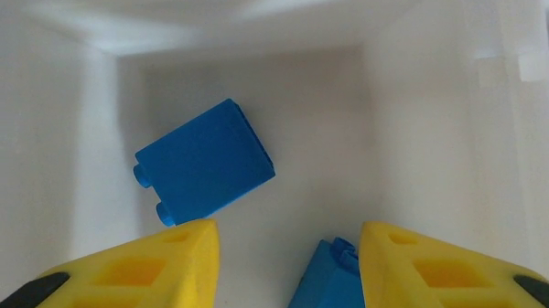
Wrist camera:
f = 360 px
tool tip to the blue lego at pixel (325, 287) along axis (cm) = 1.8
the blue lego at pixel (325, 287) in-plane fingertip correction (cm) = right by 1.3 / down by 4.3
